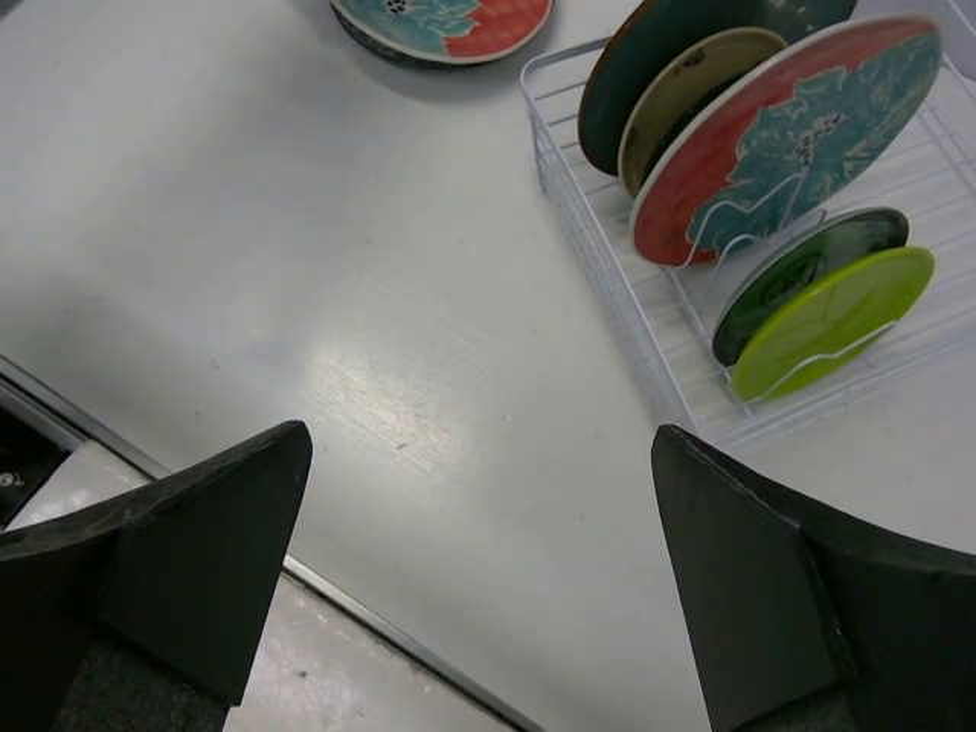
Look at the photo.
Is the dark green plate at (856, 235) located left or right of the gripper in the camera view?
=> right
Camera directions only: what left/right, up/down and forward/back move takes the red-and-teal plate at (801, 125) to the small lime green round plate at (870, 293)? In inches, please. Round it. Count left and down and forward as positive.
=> [-2, 4, 0]
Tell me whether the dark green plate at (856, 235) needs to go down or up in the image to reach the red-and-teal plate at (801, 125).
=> up
